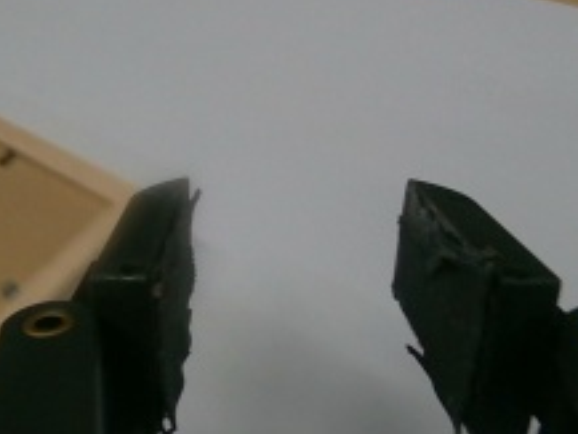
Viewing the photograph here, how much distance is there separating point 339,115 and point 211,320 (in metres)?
0.119

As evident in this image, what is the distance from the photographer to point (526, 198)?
0.234 m

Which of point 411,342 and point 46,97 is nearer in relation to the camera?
point 411,342

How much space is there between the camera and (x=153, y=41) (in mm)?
304

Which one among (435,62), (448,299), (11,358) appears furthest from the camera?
(435,62)

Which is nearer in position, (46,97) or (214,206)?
(214,206)

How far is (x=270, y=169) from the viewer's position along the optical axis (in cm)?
24.1

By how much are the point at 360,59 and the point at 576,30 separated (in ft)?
0.398

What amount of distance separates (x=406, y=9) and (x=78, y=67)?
0.184 metres

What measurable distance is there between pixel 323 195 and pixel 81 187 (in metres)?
0.093

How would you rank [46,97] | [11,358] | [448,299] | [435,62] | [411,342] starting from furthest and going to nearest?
1. [435,62]
2. [46,97]
3. [411,342]
4. [448,299]
5. [11,358]

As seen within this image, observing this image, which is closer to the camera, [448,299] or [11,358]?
[11,358]

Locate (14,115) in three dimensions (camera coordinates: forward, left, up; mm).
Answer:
(260, 129, 47)

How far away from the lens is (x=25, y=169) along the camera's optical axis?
0.649ft

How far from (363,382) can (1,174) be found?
0.462 feet

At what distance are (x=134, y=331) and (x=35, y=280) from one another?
110mm

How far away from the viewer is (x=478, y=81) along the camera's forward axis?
0.286m

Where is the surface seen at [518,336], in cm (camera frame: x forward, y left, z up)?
(7.5, -2.8, -1.5)

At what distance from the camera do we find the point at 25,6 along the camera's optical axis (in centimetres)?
32.6

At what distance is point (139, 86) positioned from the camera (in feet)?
0.906

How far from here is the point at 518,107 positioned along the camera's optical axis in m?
0.273

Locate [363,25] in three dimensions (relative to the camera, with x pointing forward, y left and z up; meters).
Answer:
(0.319, -0.040, 0.105)

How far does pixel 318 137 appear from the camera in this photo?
255 mm
